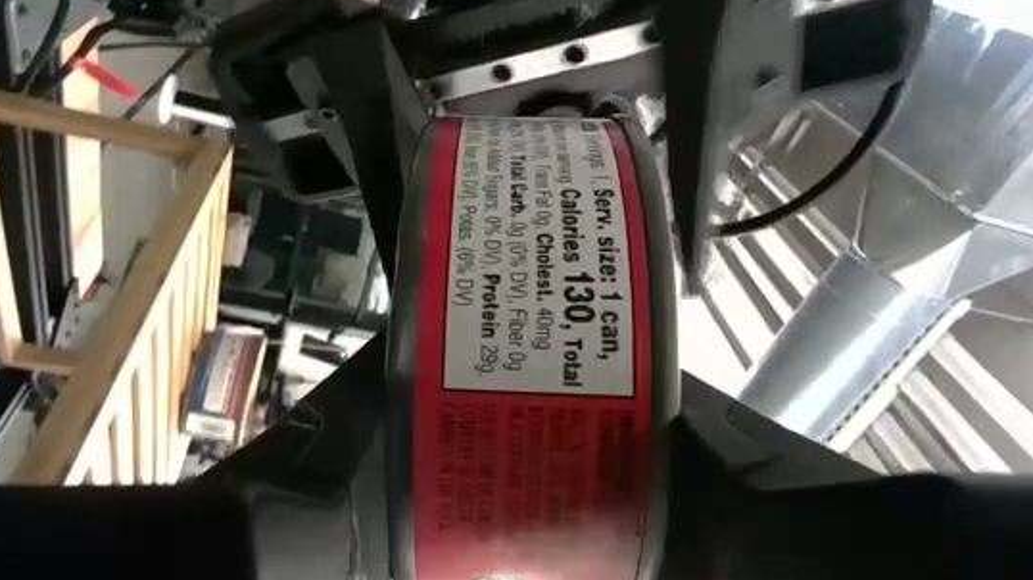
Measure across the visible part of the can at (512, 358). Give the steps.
Physical size ~ 3.4 cm
Edge pixels: (388, 358), (674, 358)
Size in the image = 674 - 388 = 286 px
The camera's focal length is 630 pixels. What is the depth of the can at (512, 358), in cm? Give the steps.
Distance = focal length * physical size / size in the image = 630 * 3.4 / 286 = 7.5 cm
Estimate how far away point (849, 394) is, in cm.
183.9
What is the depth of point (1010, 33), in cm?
137.4
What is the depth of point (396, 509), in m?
0.076
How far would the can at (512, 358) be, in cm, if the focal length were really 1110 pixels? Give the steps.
Distance = focal length * physical size / size in the image = 1110 * 3.4 / 286 = 13.2 cm
